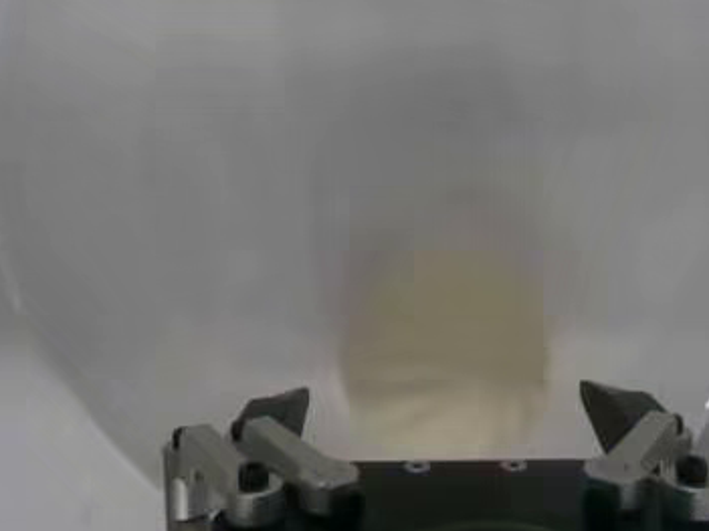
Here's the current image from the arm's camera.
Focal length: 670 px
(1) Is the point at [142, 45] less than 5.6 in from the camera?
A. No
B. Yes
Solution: A. No
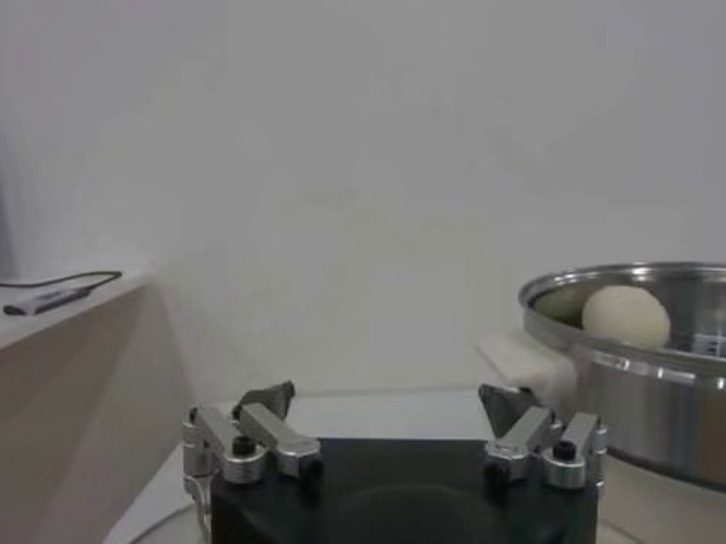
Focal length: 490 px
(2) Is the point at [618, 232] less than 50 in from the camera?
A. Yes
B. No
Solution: A. Yes
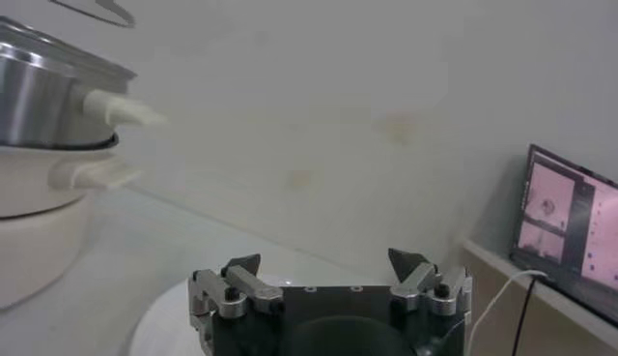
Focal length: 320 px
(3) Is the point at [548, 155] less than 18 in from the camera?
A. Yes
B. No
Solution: B. No
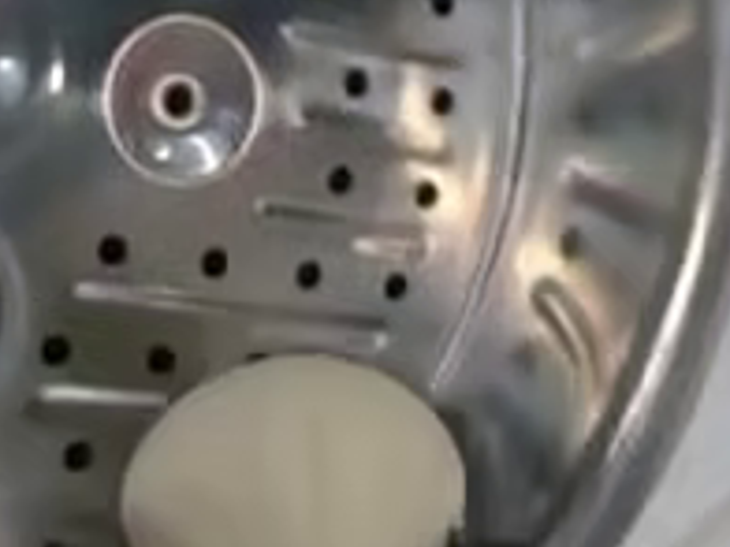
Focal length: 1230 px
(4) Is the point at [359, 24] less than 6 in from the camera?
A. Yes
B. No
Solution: B. No
